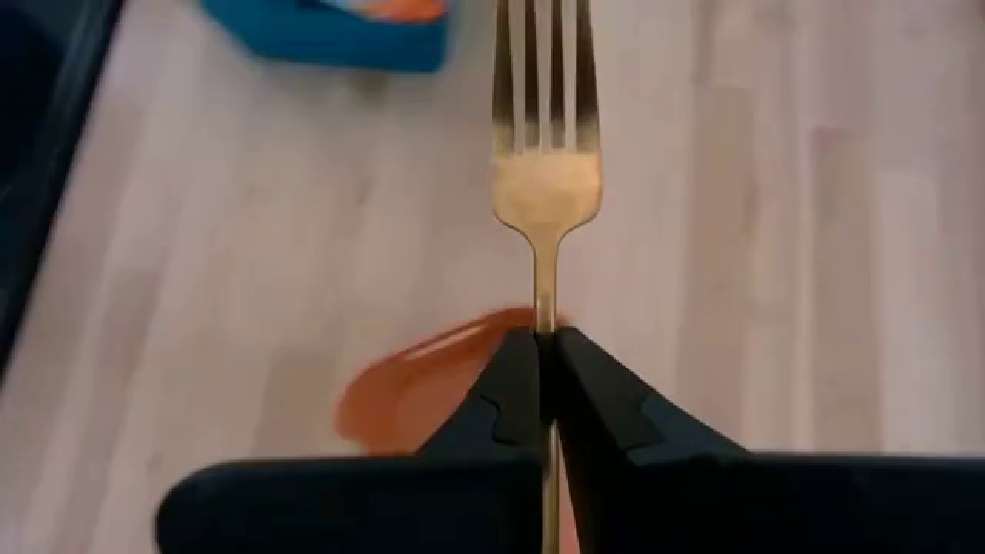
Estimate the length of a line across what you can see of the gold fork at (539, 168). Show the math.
Actual span ≈ 2.1 cm
Edge pixels: (494, 168), (599, 168)
Span in the image = 599 - 494 = 105 px
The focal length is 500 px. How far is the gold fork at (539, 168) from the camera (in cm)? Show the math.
Distance = focal length · actual span / span in the image = 500 · 2.1 / 105 = 10.0 cm
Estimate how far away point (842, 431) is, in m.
0.338
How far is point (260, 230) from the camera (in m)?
0.374
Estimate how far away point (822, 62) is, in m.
0.398
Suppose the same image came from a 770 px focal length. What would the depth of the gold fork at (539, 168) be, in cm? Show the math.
Distance = focal length · actual span / span in the image = 770 · 2.1 / 105 = 15.4 cm
